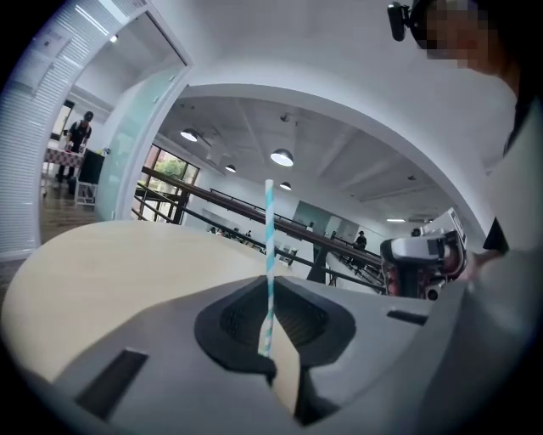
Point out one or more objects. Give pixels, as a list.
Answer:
- straw (268, 222)

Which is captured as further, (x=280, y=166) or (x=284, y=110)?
(x=280, y=166)

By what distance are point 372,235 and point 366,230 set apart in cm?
55.4

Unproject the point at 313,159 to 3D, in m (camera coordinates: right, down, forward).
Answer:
(1.670, -2.224, 4.681)

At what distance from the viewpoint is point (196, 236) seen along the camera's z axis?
653mm

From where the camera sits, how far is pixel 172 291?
0.26m

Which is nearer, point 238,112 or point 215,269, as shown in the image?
point 215,269

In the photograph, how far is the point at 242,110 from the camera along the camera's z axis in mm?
2989

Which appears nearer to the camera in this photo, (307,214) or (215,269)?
(215,269)

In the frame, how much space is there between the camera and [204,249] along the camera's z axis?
55.6cm

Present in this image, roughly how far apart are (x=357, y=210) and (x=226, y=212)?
285.96 inches

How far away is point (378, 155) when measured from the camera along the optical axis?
2.92m

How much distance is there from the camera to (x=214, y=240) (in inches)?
28.17

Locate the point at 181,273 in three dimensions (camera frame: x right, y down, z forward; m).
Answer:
(-0.285, 0.185, 0.339)

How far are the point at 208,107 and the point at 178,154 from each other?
2.25 metres

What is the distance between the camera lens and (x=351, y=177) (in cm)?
481.1

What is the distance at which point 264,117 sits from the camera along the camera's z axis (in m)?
3.21

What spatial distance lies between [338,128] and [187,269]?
12.943 ft
